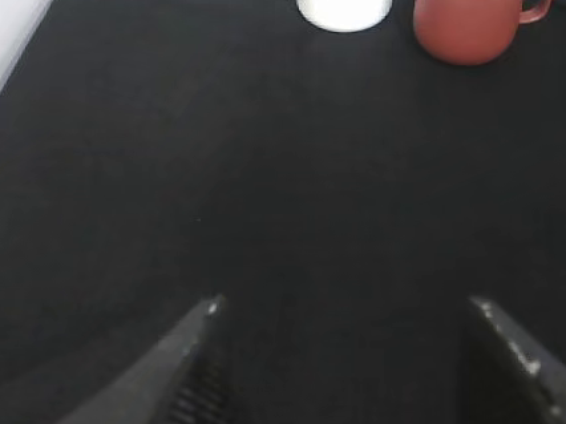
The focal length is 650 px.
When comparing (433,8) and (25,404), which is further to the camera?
(433,8)

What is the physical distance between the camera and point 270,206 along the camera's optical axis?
0.434 metres

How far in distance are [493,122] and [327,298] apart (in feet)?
0.652

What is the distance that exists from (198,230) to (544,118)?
10.69 inches

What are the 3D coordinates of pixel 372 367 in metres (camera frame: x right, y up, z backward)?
(0.049, -0.085, -0.362)

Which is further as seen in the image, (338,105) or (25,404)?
(338,105)

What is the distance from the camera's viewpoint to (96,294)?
396 millimetres

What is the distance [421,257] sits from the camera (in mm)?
406

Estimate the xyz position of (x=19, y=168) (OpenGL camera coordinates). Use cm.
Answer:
(-17.8, 3.0, -45.9)

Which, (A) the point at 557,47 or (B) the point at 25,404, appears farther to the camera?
(A) the point at 557,47

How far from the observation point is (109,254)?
41.3 cm

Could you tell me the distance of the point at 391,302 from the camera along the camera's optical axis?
1.269 ft

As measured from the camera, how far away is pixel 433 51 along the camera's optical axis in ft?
1.715

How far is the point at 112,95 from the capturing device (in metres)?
0.505

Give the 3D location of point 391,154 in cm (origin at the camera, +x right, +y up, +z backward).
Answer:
(7.7, 4.1, -46.1)

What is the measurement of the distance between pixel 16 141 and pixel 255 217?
0.183m

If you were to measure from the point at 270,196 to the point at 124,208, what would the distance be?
0.095 m

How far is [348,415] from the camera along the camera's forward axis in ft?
1.135

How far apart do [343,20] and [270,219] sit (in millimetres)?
216

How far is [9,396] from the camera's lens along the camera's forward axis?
0.358 metres

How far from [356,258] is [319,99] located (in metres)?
0.150
